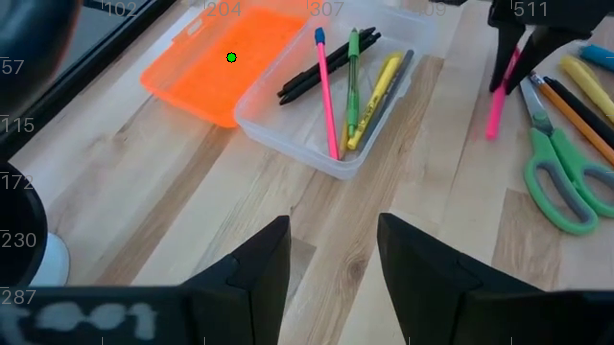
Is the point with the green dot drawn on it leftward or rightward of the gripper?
left
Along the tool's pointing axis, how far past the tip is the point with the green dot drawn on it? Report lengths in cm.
31.6
